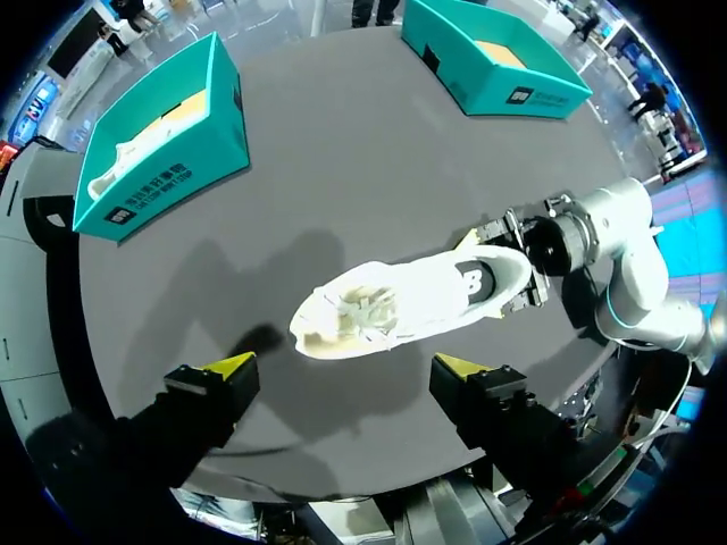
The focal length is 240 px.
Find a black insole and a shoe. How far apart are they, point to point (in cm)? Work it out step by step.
Black insole: at (478, 275), depth ≈ 28.2 cm
Shoe: at (379, 307), depth ≈ 23.3 cm
Difference across the image ≈ 13.9 cm
Depth difference = 28.2 - 23.3 = 4.9 cm
Total distance = √(difference across the image² + depth difference²) = √(13.9² + 4.9²) = 14.7 cm
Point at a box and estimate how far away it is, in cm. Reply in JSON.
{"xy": [157, 184], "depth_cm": 25.8}
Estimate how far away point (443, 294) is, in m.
0.229
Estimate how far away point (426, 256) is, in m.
0.325
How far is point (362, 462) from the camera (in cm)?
30.0
